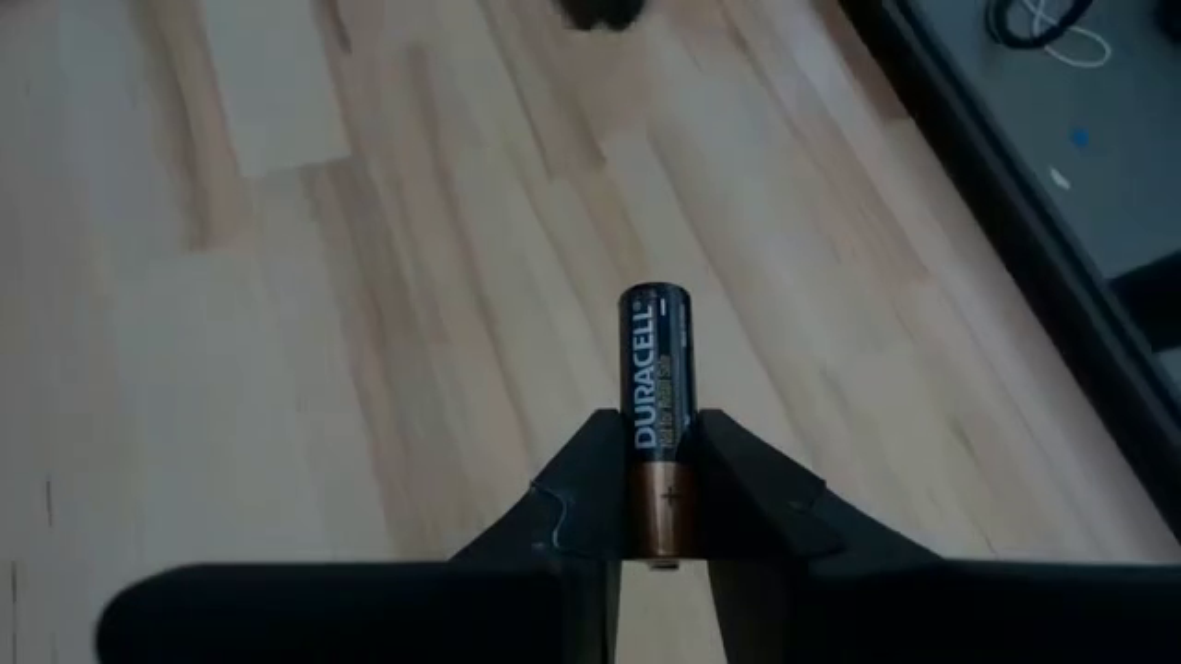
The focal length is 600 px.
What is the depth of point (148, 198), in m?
0.215
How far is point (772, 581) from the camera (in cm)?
6.5
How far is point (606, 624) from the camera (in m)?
0.065
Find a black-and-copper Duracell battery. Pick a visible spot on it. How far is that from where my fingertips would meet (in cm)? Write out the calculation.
Where the fingertips would meet: at (654, 438), depth ≈ 10.9 cm
Black-and-copper Duracell battery: at (657, 395), depth ≈ 10.1 cm
Forward = object depth − fingertip depth = 10.1 − 10.9 = -0.8 cm
Right of the fingertips ≈ 0.0 cm
Down from the fingertips ≈ -0.9 cm
Total distance = √(forward² + right² + down²) = √((-0.8)² + 0.0² + (-0.9)²) = 1.2 cm
